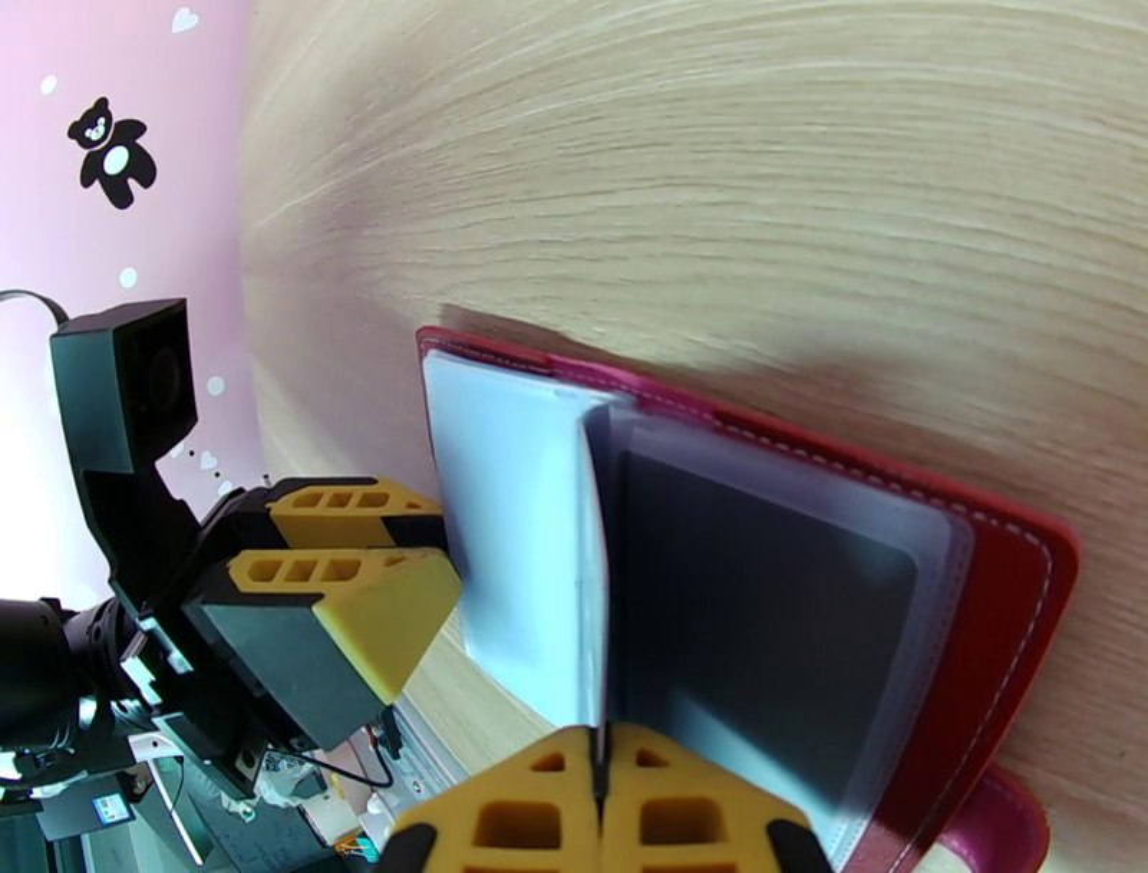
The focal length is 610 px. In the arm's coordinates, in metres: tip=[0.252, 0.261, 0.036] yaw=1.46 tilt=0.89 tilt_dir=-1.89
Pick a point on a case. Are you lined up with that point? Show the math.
Case: at (831, 616)
Spot straight below the gripper: (696, 698)
Error right in the picture ≈ 0.023 m
Error up in the picture ≈ 0.028 m
Picture right, in the arm's axes = (cos(yaw), sin(yaw)) = (cos(1.46), sin(1.46)) = (0.111, 0.994)
Picture up, in the arm's axes = (-sin(yaw), cos(yaw)) = (-0.994, 0.111)
Move = error right · picture right + error up · picture up = 0.023 · (0.111, 0.994) + 0.028 · (-0.994, 0.111) = (-0.025, 0.026) m
New position = tip + move = (0.252, 0.261) + (-0.025, 0.026) = (0.227, 0.287) m
Length of the move = √((-0.025)² + 0.026²) = 0.036 m
Lined up (within 0.02 m)? 0.036 ≥ 0.02, so no
